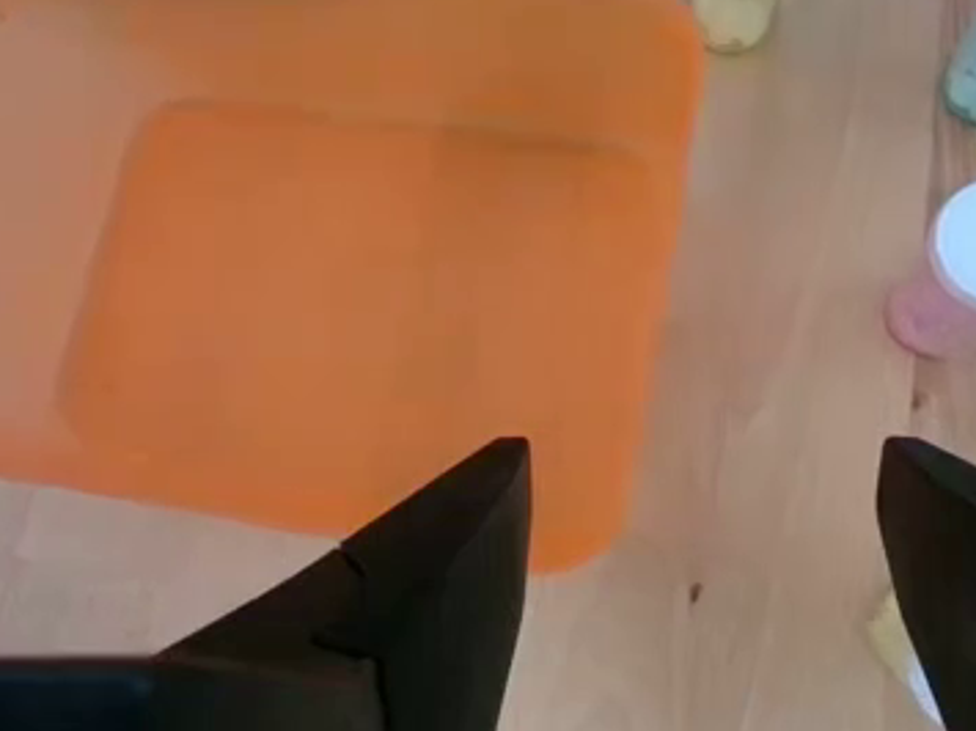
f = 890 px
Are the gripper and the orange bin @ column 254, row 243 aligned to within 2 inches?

no

